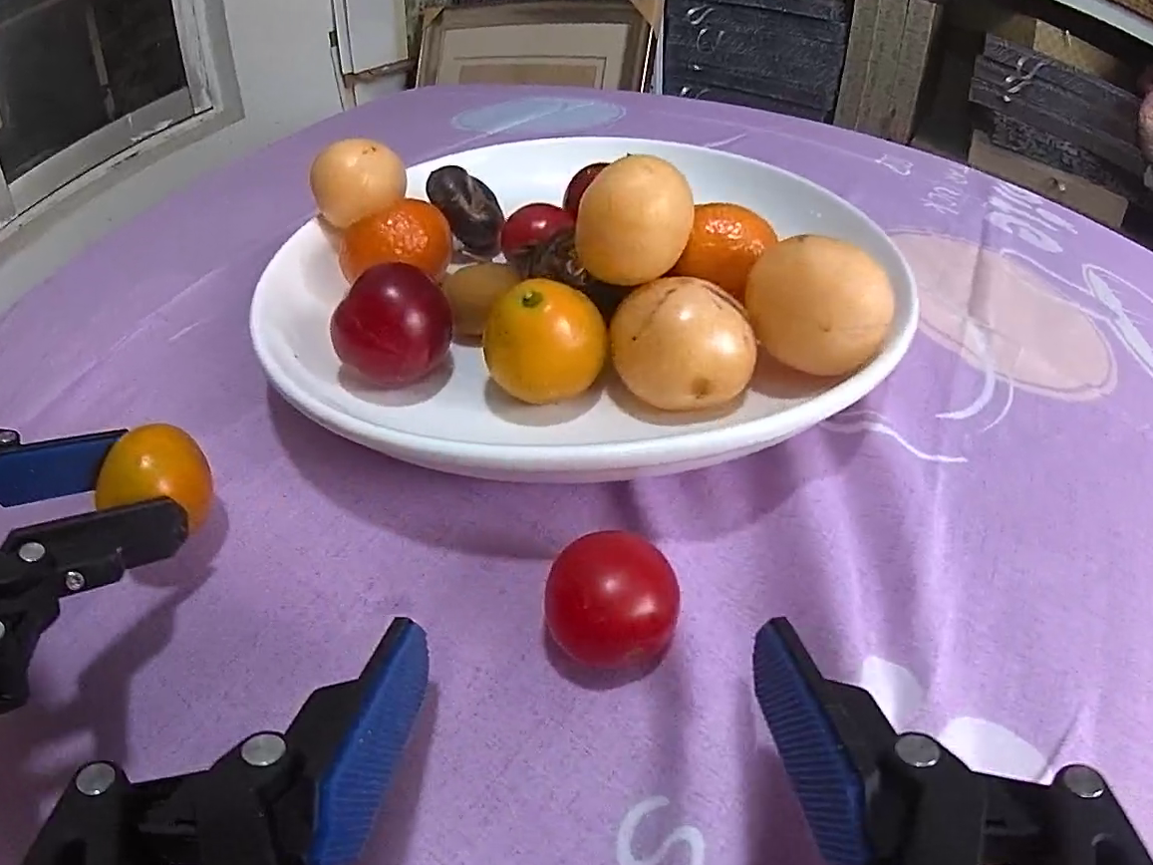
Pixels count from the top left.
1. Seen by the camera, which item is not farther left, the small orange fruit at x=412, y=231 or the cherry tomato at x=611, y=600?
the cherry tomato
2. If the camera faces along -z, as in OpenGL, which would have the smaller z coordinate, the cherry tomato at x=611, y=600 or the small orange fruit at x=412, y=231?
the small orange fruit
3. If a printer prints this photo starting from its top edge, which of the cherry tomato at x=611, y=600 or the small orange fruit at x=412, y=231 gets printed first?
the small orange fruit
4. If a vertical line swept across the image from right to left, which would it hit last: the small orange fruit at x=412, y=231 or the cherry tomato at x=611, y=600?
the small orange fruit
